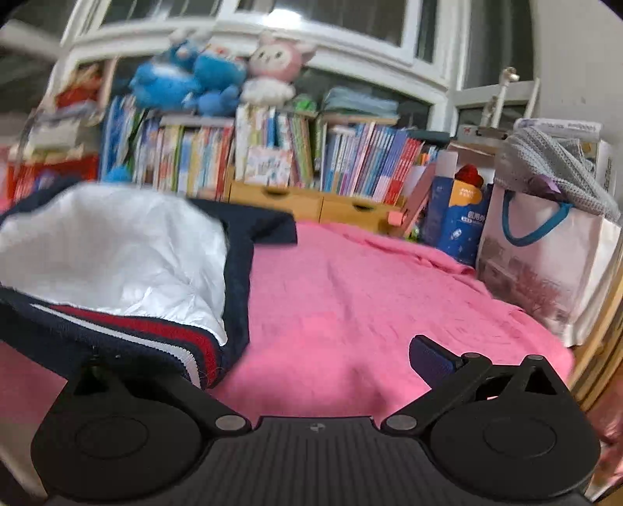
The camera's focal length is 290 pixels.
How far away from the viewer does point column 497, row 183 sit?

approximately 0.460 metres

Is it the case that point column 404, row 376 lies farther from the camera than the bed located at column 350, row 295? True or false?

false

What's the z-distance of the bag located at column 545, row 253 from the camera?

approximately 0.346 metres

Please tell me the depth of point column 419, row 300 as seen from the camera.

approximately 0.401 metres

